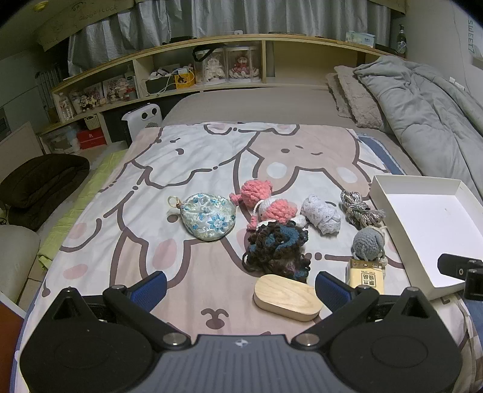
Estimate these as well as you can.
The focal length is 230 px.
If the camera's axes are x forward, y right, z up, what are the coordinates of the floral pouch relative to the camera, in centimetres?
[36.0, -5.2, 0.8]

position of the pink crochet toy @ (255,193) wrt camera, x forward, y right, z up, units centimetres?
[38.3, 2.5, 4.8]

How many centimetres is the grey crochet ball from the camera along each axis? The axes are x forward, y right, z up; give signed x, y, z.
[30.2, 19.1, -3.5]

